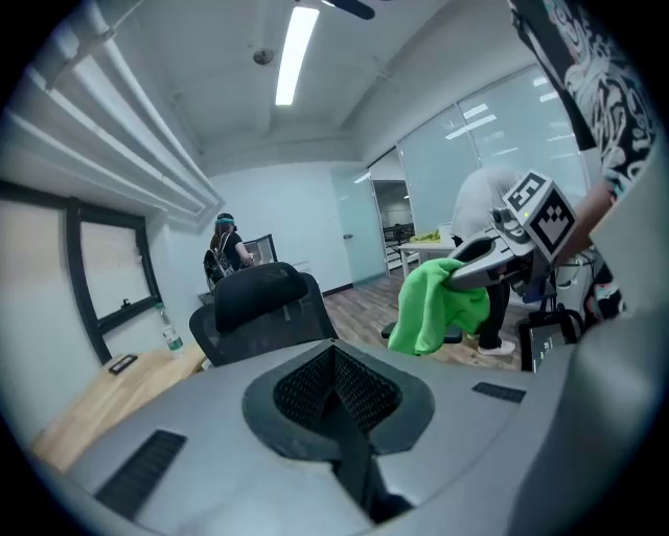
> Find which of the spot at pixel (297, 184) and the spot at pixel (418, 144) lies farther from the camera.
The spot at pixel (297, 184).
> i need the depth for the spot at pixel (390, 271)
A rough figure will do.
Approximately 3.7m.
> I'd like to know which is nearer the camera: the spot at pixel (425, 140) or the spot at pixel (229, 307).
The spot at pixel (229, 307).
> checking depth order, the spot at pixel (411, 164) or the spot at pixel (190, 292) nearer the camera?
The spot at pixel (190, 292).
